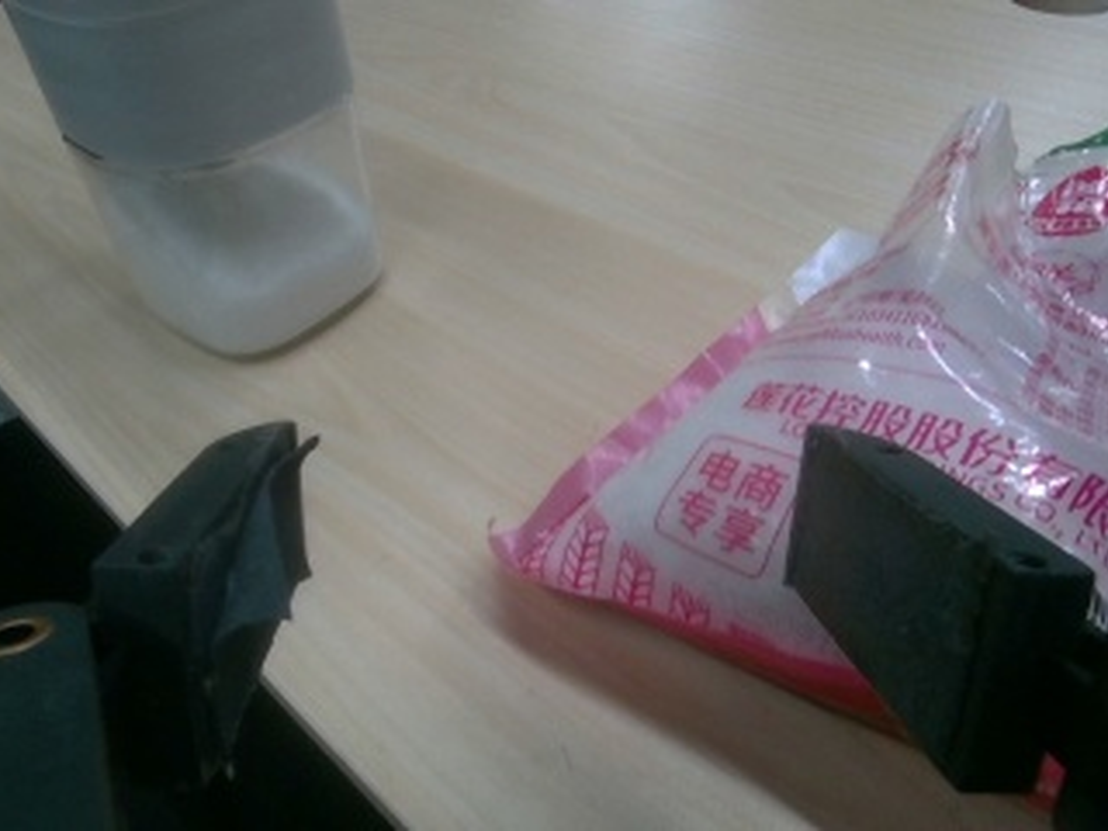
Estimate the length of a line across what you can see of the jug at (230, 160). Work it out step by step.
Real span ≈ 7.8 cm
Endpoints: (86, 185), (356, 140)
Apparent span = √((356 - 86)² + (185 - 140)²) = 274 px
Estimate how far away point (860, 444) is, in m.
0.088
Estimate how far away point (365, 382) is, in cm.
23.2
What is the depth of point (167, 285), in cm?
23.2
